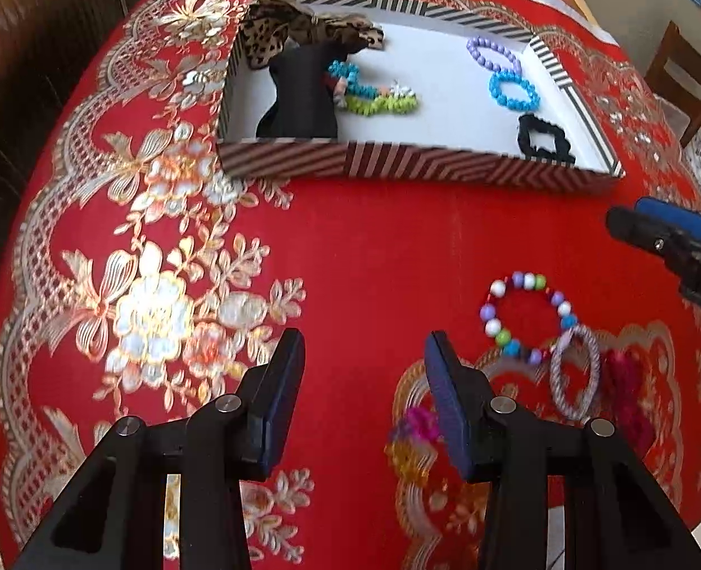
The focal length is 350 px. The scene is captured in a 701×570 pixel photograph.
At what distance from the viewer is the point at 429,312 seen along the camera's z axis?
196 mm

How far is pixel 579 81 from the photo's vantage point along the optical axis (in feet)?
1.091

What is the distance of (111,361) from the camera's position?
16.1 cm

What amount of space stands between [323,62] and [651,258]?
345mm

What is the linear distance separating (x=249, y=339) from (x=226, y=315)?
0.019 meters

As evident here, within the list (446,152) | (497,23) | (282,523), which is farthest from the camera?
(497,23)

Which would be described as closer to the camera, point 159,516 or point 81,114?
point 159,516

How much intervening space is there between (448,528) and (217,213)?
0.230 metres

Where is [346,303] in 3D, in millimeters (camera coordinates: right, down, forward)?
(-2, 10, 192)

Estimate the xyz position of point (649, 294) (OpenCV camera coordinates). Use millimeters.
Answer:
(270, 16, 228)

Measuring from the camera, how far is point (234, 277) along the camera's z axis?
0.615 feet

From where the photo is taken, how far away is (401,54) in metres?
0.277

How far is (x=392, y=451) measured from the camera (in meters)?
0.168

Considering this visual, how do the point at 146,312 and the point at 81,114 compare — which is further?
the point at 81,114

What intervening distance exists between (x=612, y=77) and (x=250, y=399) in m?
0.617

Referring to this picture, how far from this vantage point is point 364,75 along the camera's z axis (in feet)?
0.842

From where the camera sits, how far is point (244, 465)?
69mm

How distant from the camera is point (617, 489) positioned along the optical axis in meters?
0.048

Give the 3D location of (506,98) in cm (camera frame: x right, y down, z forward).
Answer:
(14.8, -17.4, 26.9)

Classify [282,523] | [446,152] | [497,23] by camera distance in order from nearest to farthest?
1. [282,523]
2. [446,152]
3. [497,23]

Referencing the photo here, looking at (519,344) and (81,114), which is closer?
(519,344)

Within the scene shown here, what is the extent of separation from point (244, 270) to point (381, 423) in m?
0.112

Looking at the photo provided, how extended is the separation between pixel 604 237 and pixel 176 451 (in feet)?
1.053
